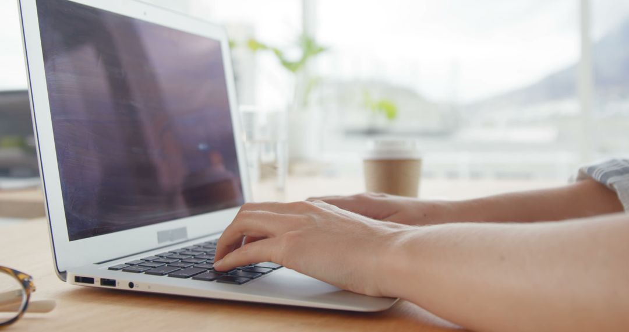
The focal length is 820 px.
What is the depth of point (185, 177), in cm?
109.8
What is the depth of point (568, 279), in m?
0.69
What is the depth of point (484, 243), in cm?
74.4
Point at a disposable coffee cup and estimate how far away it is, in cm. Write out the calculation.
Location: (393, 167)
Edges: (367, 151), (419, 183)
Size in pixels = sqrt((419 - 367)^2 + (183 - 151)^2) = 61 px
True size: about 10.1 cm
Depth = focal length * true size / size in pixels = 820 * 10.1 / 61 = 135.8 cm
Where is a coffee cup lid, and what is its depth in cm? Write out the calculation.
Location: (392, 149)
Edges: (367, 150), (418, 149)
Size in pixels = sqrt((418 - 367)^2 + (150 - 149)^2) = 51 px
True size: about 8.4 cm
Depth = focal length * true size / size in pixels = 820 * 8.4 / 51 = 135.1 cm
